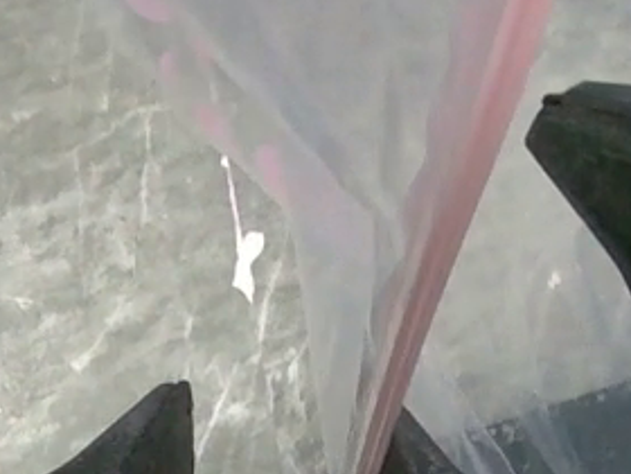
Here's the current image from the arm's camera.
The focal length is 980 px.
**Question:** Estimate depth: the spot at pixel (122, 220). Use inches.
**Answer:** Approximately 17.4 in.

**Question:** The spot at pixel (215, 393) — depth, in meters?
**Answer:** Approximately 0.471 m.

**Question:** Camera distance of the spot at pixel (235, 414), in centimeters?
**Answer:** Approximately 47.7 cm.

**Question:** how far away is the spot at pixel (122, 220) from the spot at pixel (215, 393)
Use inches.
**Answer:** Approximately 3.8 in.

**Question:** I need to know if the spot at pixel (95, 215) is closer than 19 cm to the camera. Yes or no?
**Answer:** No.

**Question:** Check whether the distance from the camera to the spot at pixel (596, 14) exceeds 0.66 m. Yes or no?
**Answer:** No.

